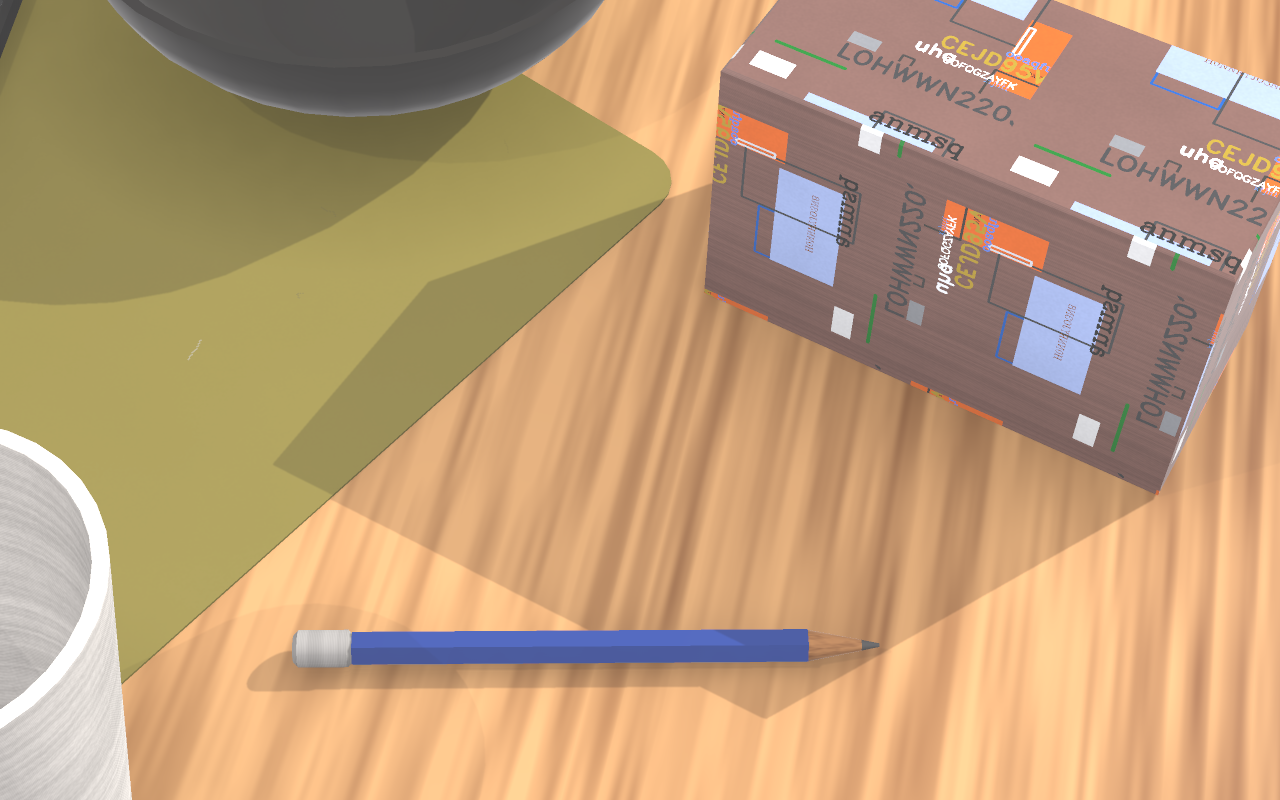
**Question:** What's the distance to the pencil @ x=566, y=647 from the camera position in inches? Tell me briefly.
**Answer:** I'd estimate 18.1 inches.

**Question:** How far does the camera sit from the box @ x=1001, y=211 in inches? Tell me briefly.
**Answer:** 18.1 inches, roughly.

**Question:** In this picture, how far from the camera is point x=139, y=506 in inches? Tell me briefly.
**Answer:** Close to 19.2 inches.

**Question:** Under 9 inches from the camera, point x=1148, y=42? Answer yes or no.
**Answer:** No

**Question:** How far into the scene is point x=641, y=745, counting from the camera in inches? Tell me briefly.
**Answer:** It's 17.9 inches away.

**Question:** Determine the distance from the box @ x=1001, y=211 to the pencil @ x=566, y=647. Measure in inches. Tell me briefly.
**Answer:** My estimate is 5.1 inches.

